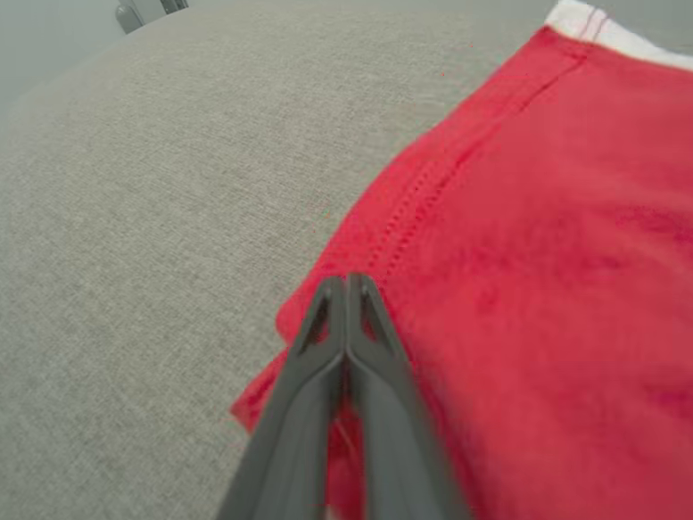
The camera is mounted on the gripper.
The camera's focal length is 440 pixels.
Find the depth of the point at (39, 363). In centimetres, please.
17.1 centimeters.
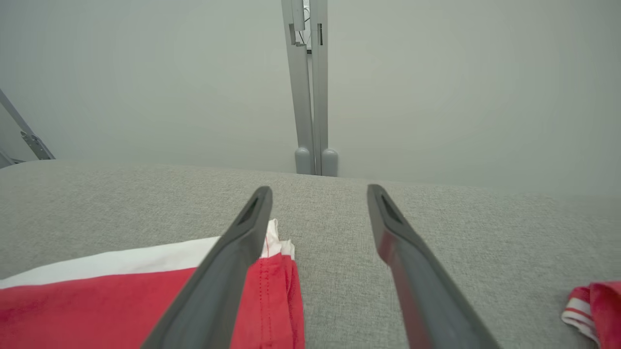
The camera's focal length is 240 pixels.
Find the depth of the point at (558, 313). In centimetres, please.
15.5 centimeters.
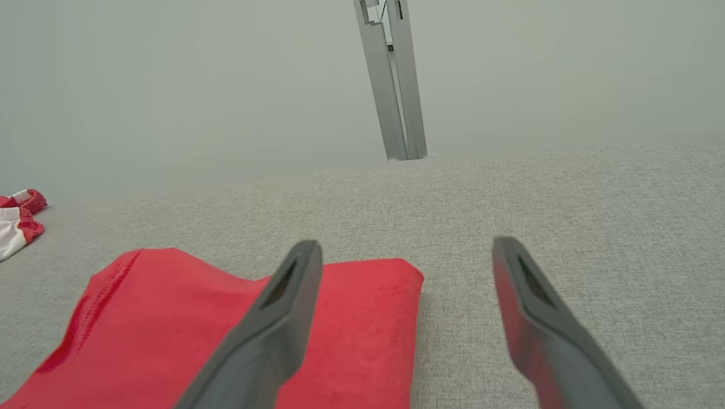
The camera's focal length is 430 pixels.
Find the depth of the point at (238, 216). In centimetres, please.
40.7 centimeters.
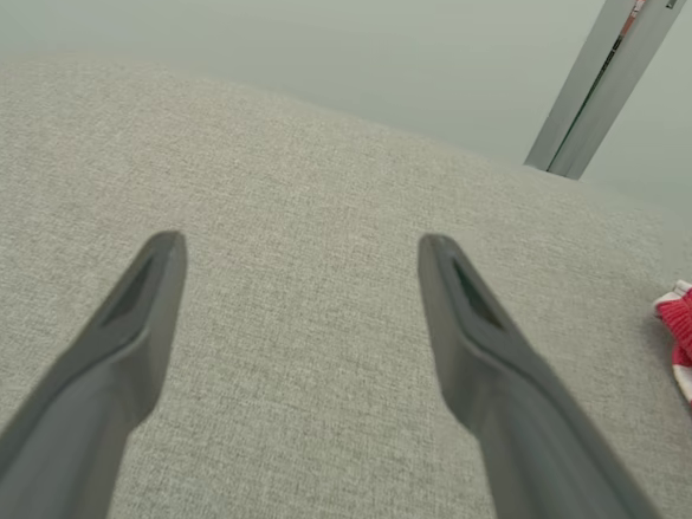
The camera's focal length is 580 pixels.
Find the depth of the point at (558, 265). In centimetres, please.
34.0 centimeters.
